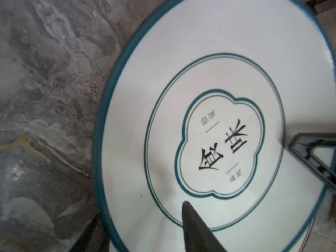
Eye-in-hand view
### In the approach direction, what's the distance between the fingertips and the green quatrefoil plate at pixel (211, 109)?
4.0 centimeters

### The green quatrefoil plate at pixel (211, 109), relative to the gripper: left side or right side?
right

